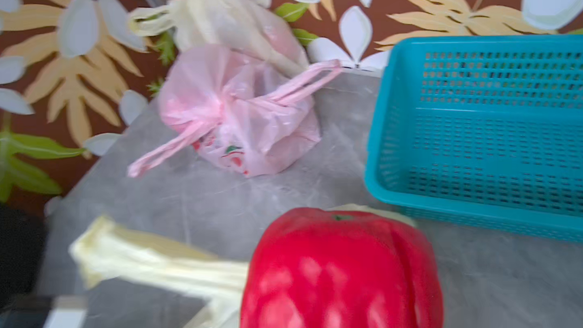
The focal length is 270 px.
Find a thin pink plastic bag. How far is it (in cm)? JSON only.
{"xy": [235, 110], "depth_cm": 39.8}
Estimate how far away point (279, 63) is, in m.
0.525
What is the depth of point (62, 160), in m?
0.559
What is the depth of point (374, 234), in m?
0.070
